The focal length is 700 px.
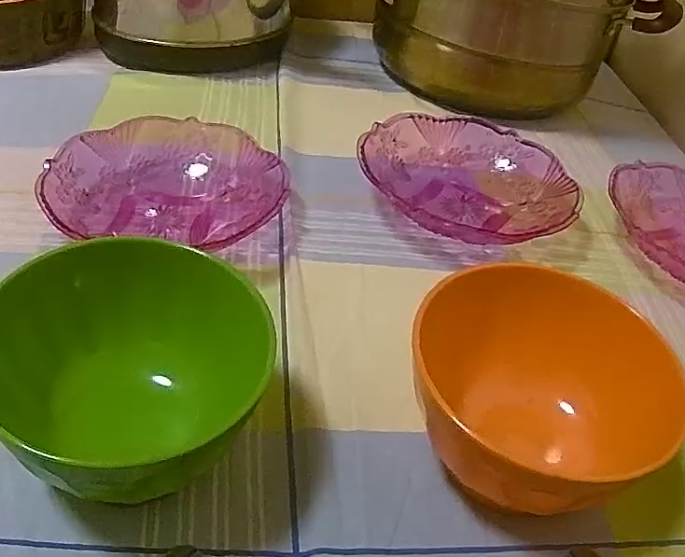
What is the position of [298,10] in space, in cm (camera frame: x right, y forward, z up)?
(-5.9, 85.1, 34.4)

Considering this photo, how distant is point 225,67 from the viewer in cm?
70.5

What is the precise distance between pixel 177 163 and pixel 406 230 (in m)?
0.18

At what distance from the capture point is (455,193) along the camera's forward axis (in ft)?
1.85

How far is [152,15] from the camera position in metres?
0.67

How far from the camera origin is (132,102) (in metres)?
0.64

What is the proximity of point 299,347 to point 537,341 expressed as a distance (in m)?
0.14

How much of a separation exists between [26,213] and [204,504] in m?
0.29

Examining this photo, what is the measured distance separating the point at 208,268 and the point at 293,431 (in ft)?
0.33

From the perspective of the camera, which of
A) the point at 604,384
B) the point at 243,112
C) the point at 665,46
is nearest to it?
the point at 604,384

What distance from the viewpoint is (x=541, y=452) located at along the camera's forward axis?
366 mm

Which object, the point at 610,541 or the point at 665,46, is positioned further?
the point at 665,46

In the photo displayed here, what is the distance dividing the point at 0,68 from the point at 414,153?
45.6 cm

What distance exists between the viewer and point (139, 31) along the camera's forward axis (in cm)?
67.6

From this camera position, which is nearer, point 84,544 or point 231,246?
point 84,544

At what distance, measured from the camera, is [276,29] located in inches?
28.61

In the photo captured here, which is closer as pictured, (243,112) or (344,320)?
(344,320)

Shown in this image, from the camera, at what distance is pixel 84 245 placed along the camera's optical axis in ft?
1.17

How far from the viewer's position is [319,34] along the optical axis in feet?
2.67

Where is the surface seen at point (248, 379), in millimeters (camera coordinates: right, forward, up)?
(-44, 323, -46)

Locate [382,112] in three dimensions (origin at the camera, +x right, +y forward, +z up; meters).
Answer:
(0.037, 0.680, 0.165)

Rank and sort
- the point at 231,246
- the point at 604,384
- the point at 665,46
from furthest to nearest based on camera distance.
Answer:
the point at 665,46
the point at 231,246
the point at 604,384

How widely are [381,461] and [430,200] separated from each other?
25.4 cm
